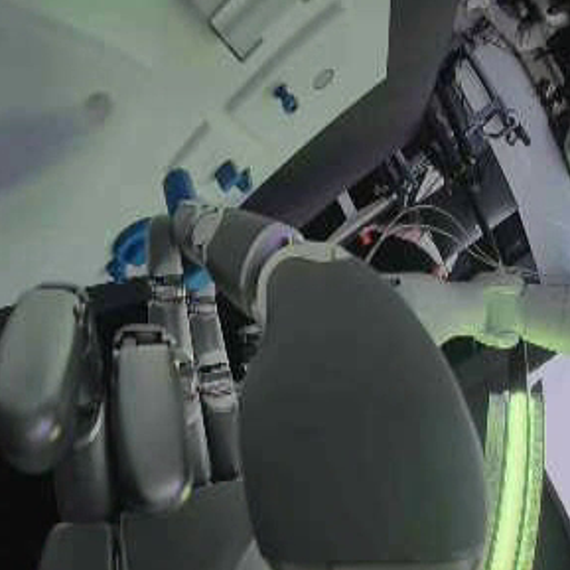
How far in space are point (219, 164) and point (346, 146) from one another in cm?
27.2

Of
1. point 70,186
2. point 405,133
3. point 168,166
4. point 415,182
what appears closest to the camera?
point 70,186

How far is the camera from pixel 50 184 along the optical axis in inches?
4.96

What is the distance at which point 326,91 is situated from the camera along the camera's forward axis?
253 millimetres

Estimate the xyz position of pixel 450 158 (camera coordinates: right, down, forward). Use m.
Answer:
(0.411, -0.256, 0.574)

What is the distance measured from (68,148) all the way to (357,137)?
424 mm

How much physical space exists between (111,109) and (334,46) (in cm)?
18.0

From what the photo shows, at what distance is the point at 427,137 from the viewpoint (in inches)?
24.29

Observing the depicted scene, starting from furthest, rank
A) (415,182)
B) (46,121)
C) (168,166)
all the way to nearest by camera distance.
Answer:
(415,182)
(168,166)
(46,121)

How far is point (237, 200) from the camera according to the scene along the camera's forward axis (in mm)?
354

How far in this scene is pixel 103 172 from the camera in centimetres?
15.7

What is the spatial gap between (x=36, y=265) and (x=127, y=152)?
11.6cm

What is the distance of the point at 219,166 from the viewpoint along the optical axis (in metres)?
0.252

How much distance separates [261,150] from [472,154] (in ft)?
1.959

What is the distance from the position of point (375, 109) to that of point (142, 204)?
34.4 cm

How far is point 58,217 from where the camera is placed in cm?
15.1

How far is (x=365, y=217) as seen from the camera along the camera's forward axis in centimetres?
164.9

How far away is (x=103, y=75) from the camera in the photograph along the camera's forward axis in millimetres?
106

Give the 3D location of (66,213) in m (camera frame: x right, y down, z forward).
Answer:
(-0.162, -0.048, 0.155)

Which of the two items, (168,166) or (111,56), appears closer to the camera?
(111,56)

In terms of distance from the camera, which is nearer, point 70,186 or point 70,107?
point 70,107

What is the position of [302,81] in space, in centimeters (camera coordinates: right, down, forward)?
(1.8, -14.6, 21.5)

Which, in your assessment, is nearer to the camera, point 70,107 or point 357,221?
point 70,107
